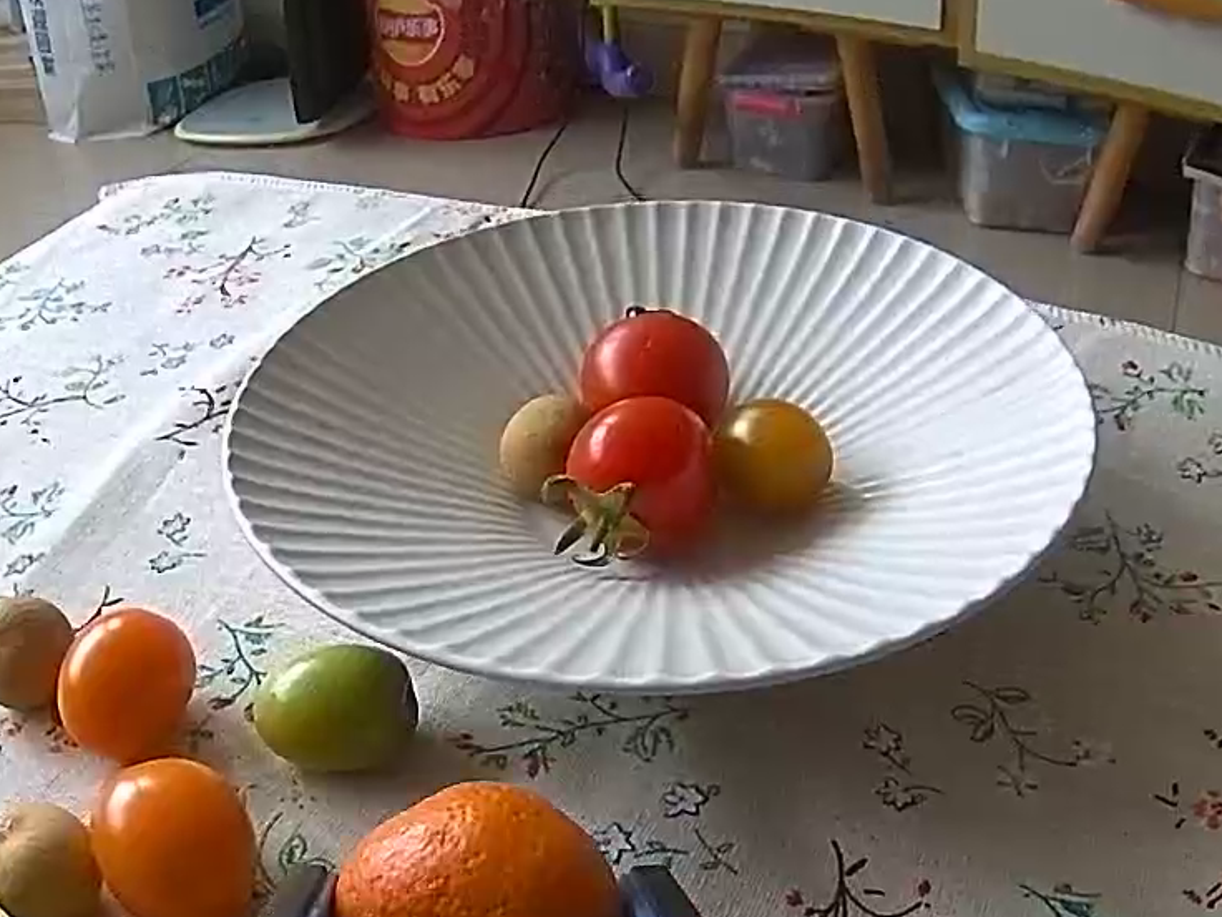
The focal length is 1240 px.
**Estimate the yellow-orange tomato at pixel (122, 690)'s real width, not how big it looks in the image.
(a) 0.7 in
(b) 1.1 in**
b

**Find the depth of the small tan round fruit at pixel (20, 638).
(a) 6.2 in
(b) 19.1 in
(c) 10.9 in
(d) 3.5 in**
c

